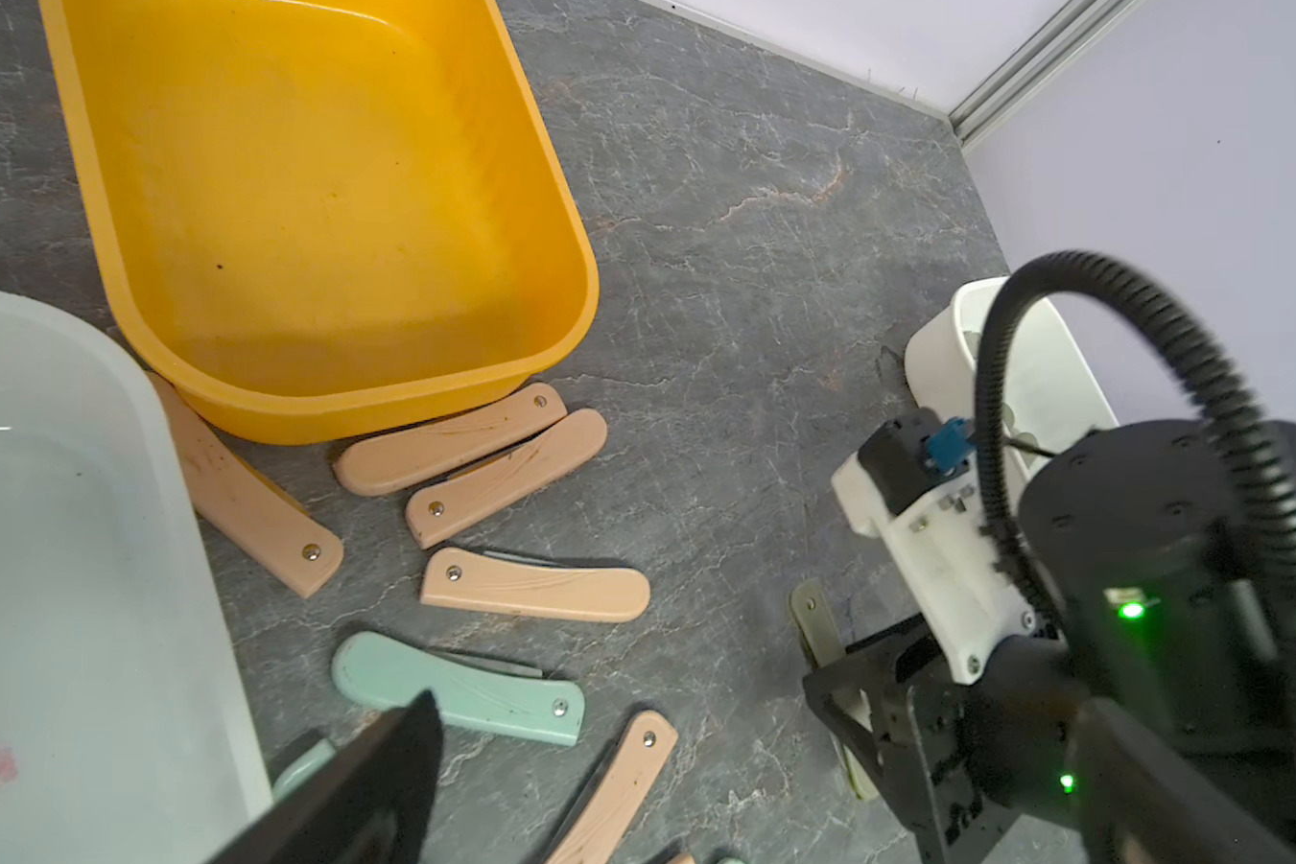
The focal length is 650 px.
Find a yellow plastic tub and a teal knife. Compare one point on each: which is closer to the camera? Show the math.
Yellow plastic tub: at (345, 251), depth: about 30.1 cm
Teal knife: at (511, 703), depth: about 25.9 cm
Comparison: 25.9 < 30.1
Closer: teal knife
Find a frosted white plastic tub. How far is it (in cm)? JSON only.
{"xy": [32, 751], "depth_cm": 19.3}
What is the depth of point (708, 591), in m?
0.338
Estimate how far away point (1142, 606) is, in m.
0.146
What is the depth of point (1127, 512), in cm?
14.9
